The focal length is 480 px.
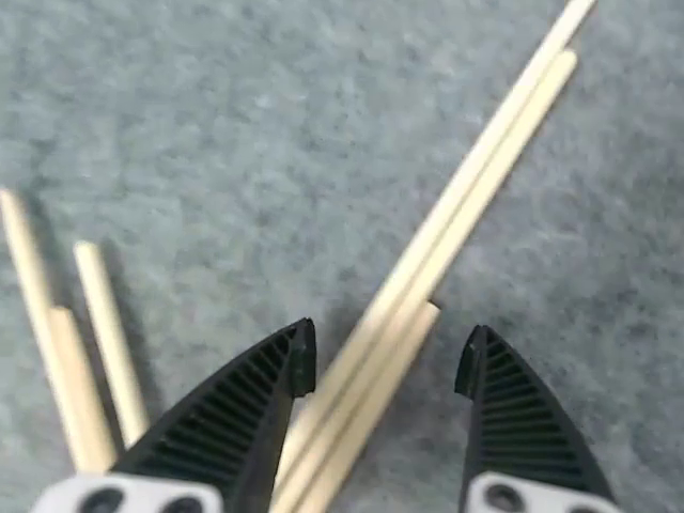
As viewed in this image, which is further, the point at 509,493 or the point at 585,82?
the point at 585,82

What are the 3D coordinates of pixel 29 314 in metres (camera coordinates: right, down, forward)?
(-0.097, 0.017, 0.145)

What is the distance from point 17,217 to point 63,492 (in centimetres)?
10.6

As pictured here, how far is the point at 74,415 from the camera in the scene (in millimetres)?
138

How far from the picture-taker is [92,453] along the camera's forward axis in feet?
0.450

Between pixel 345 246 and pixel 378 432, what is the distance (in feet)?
0.182

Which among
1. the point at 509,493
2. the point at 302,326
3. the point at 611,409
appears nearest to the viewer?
the point at 509,493

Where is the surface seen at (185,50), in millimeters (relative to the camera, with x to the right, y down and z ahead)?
(-53, -66, 154)

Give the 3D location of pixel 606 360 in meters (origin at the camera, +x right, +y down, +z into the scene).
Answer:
(0.074, 0.030, 0.141)

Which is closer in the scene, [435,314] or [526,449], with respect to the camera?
[526,449]

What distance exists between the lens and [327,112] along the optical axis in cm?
15.0

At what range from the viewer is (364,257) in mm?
146

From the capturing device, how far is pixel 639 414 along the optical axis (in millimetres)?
139

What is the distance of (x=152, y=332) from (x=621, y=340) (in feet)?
0.455

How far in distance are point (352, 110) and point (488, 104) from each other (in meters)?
0.042

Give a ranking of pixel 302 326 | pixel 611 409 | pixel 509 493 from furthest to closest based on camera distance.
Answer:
pixel 611 409, pixel 302 326, pixel 509 493

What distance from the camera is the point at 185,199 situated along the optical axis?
149 millimetres

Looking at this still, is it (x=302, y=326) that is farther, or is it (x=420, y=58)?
(x=420, y=58)

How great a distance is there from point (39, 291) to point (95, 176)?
0.125 feet

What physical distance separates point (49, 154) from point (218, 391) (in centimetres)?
10.5

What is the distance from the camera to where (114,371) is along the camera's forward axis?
0.140 metres

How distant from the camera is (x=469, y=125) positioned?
14.8 cm

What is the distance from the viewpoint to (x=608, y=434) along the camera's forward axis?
13.9 centimetres
